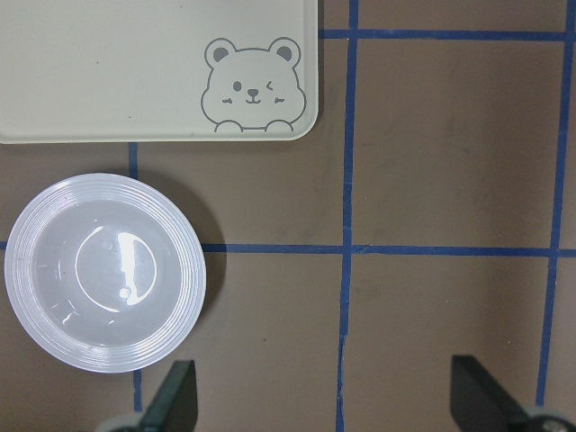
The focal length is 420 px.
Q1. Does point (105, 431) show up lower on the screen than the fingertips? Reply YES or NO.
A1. YES.

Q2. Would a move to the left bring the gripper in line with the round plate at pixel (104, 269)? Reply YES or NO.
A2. YES.

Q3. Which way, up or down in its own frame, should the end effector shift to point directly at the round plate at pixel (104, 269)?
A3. Move down.

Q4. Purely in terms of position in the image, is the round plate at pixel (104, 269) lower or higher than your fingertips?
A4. The round plate at pixel (104, 269) is higher in the image.

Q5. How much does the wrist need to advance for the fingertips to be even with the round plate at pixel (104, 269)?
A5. That'd be 322 millimetres.

